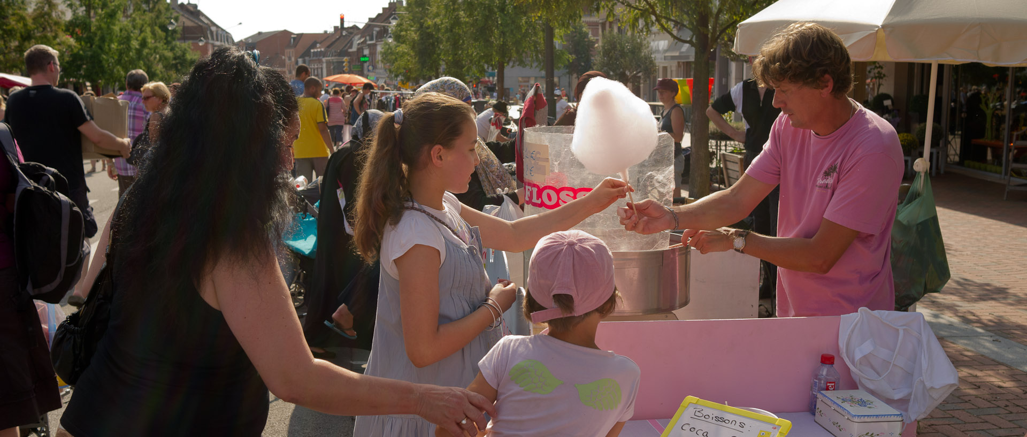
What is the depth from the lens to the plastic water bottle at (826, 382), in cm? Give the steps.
Edges: (821, 355), (814, 414)
Actual span parallel to the image plane ≈ 18.7 cm
Span in the image = √((821 − 814)² + (414 − 355)²) = 59 px
Focal length ≈ 720 px
Depth = focal length × actual span ÷ span in the image = 720 × 18.7 ÷ 59 = 228.2 cm
